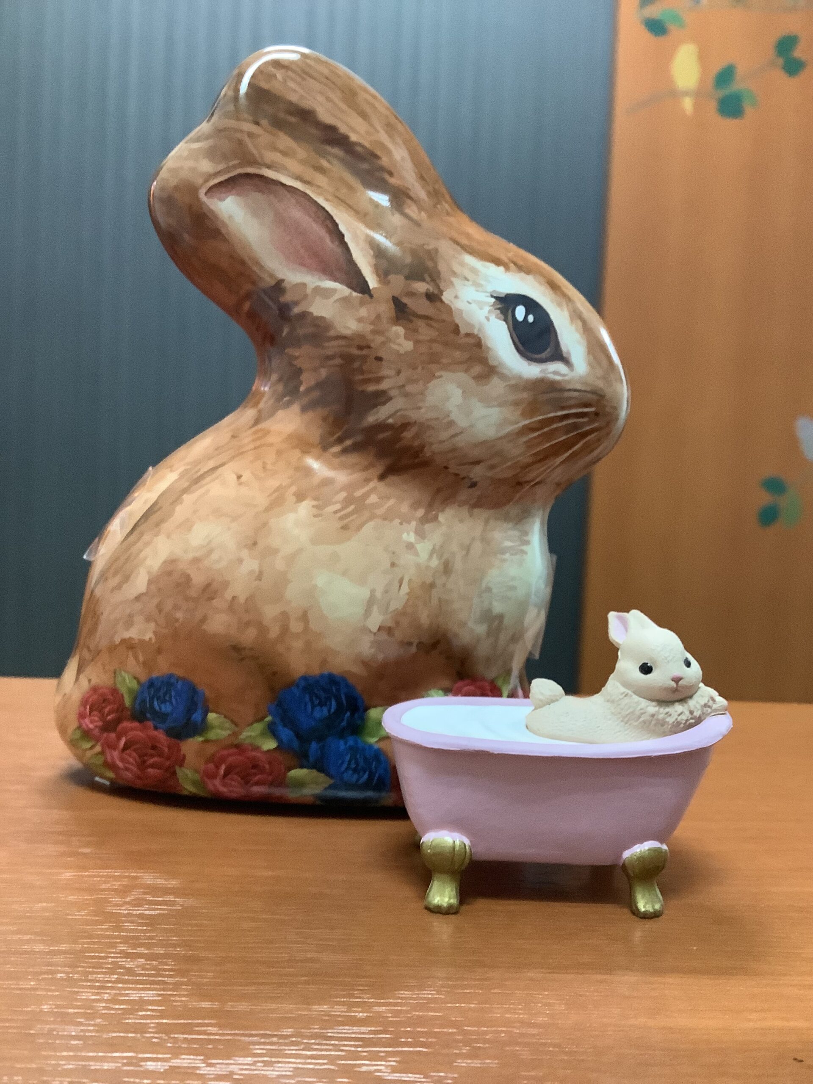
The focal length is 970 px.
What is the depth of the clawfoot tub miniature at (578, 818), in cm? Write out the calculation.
Edge pixels: (382, 719), (732, 725)
Actual size ≈ 5.4 cm
Size in pixels = √((732 − 382)² + (725 − 719)²) = 350 px
Depth = focal length × actual size ÷ size in pixels = 970 × 5.4 ÷ 350 = 15.0 cm
